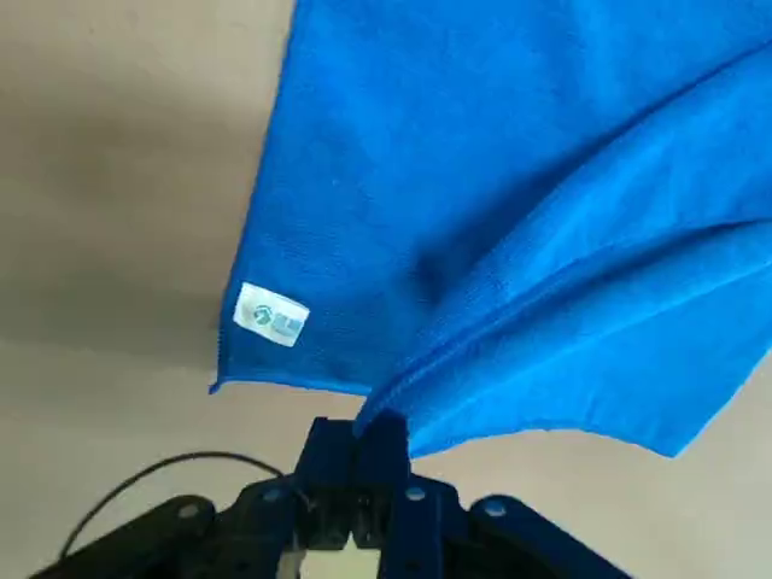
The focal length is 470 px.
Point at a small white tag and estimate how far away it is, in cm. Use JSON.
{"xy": [269, 314], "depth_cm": 22.9}
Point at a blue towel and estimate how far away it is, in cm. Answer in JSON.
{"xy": [422, 186], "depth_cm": 22.0}
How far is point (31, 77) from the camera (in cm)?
16.6
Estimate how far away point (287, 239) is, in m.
0.216
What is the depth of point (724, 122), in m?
0.237
